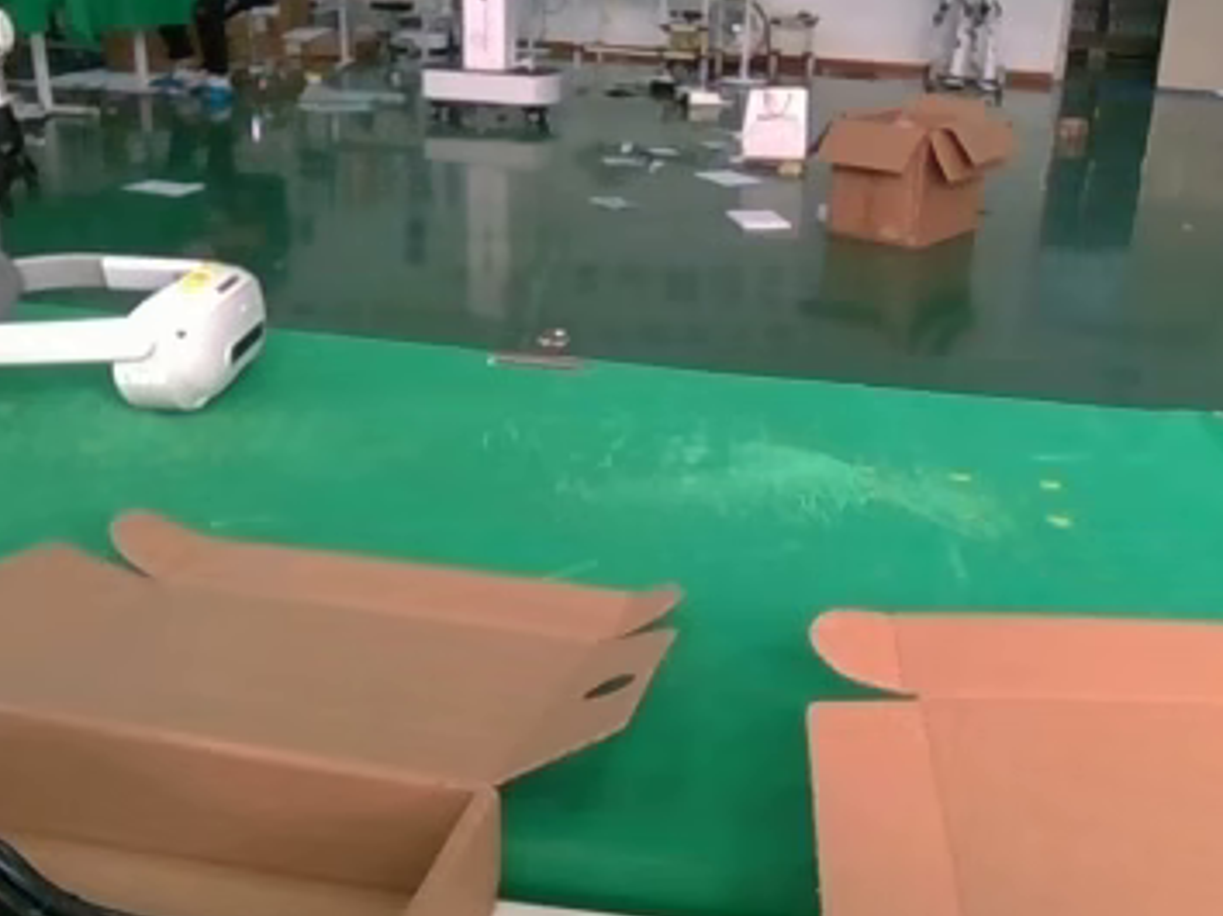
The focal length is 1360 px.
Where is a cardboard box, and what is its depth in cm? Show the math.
Position in the image: (913, 164)
Opposite edges: (835, 184), (1005, 158)
Size in the image = √((1005 − 835)² + (184 − 158)²) = 172 px
Physical size ≈ 53.5 cm
Distance from the camera = focal length × physical size ÷ size in the image = 1360 × 53.5 ÷ 172 = 423.0 cm
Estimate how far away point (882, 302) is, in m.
3.808
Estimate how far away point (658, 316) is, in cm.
359.4
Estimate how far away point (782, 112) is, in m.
5.198
